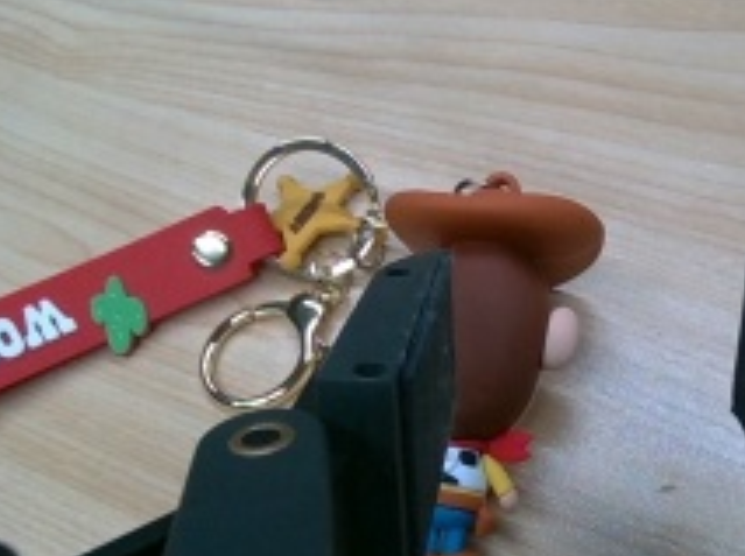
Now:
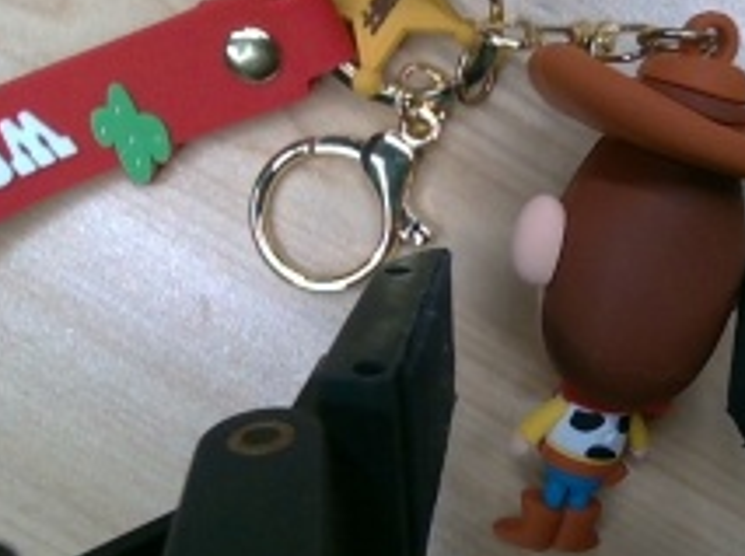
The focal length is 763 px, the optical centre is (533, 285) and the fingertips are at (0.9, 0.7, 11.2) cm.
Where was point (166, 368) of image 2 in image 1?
[113, 492]
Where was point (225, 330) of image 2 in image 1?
[169, 453]
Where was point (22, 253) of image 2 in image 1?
[12, 421]
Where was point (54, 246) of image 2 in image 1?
[40, 412]
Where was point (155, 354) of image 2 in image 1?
[106, 482]
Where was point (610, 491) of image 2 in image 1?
[482, 539]
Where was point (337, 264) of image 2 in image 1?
[264, 390]
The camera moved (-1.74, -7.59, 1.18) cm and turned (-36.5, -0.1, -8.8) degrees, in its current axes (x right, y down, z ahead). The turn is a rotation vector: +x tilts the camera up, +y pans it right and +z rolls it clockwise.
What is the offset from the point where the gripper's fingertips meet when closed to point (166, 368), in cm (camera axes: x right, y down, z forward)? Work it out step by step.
In image 1: (113, 492)
Lens distortion: small
Without the rotation = (113, 492) rotated by (36.5, 0.1, 8.8) degrees = (100, -85)
Shift in y = -85 - 368 = -453 px
Pixels from centre = -85 - 285 = -370 px
Depth = (focal length · move down - pixels from centre · move ahead) / shift = (763 · (-7.59) - (-370) · 1.18) / (-453) = (-5791.17 - (-436.6)) / (-453) = -5354.57 / (-453) = 11.8 cm
Right of the camera = (x - centre x) · depth / focal length = (166 - 533) · 11.8 / 763 = -5.7 cm
Down from the camera = (y - centre y) · depth / focal length = (368 - 285) · 11.8 / 763 = 1.3 cm
Offset = (right, down, depth) - fingertips = (-5.7, 1.3, 11.8) - (0.9, 0.7, 11.2) = (-6.6, 0.6, 0.6) cm
Between the fingers? no
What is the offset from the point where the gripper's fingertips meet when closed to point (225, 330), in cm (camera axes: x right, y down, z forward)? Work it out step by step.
In image 1: (169, 453)
Lens distortion: small
Without the rotation = (169, 453) rotated by (36.5, 0.1, 8.8) degrees = (153, -121)
Shift in y = -121 - 330 = -451 px
Pixels from centre = -121 - 285 = -406 px
Depth = (focal length · move down - pixels from centre · move ahead) / shift = (763 · (-7.59) - (-406) · 1.18) / (-451) = (-5791.17 - (-479.08)) / (-451) = -5312.09 / (-451) = 11.8 cm
Right of the camera = (x - centre x) · depth / focal length = (225 - 533) · 11.8 / 763 = -4.8 cm
Down from the camera = (y - centre y) · depth / focal length = (330 - 285) · 11.8 / 763 = 0.7 cm
Offset = (right, down, depth) - fingertips = (-4.8, 0.7, 11.8) - (0.9, 0.7, 11.2) = (-5.7, 0.0, 0.6) cm
Between the fingers? no
